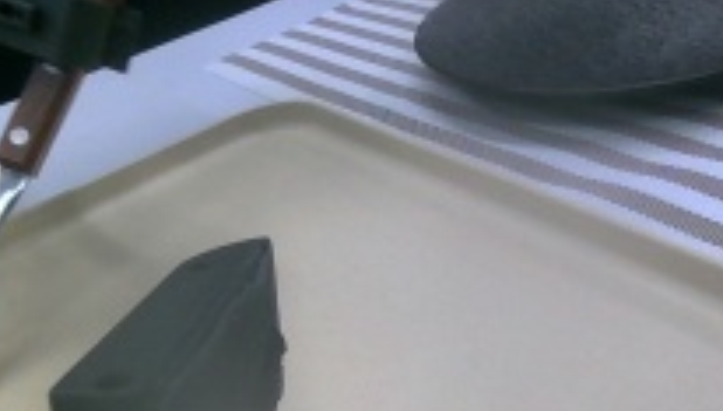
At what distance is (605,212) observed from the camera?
10.31 inches

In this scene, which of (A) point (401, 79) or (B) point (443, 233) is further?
(A) point (401, 79)

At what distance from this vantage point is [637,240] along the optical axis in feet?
0.75

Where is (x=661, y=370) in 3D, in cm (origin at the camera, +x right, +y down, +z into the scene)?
(8.0, 4.4, 19.2)

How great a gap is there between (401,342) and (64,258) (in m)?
0.16

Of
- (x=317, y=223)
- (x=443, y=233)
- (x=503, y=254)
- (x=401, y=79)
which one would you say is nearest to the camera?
(x=503, y=254)

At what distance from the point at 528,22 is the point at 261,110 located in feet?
0.50

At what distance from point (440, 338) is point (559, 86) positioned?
0.15m

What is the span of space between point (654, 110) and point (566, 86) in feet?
0.13

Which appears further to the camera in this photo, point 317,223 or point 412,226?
point 317,223

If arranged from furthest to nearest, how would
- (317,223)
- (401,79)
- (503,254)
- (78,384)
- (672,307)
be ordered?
(401,79), (317,223), (503,254), (672,307), (78,384)

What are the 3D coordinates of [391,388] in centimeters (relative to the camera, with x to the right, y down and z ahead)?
(0.9, 5.2, 21.5)

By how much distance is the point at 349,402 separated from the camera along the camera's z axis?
21.5cm

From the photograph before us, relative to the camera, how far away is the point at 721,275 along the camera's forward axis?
205 millimetres

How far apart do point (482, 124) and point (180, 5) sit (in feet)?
1.97

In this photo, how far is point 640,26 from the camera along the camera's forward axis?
0.38m

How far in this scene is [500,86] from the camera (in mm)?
330

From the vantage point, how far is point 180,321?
7.9cm

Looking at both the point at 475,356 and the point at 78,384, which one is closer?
the point at 78,384

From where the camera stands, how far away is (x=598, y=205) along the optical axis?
266 millimetres

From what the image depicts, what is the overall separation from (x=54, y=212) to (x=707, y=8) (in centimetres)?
32.6

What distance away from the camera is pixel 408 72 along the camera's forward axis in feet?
1.36

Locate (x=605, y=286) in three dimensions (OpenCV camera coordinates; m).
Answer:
(0.075, 0.025, 0.226)
